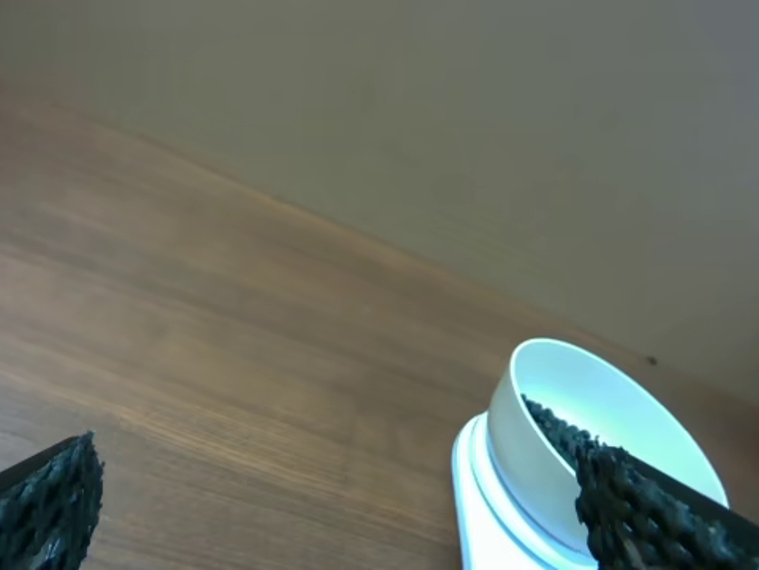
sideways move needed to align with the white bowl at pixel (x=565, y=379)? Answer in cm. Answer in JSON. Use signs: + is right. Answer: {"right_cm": 17.9}
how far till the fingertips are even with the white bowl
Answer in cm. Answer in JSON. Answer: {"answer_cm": 28.0}
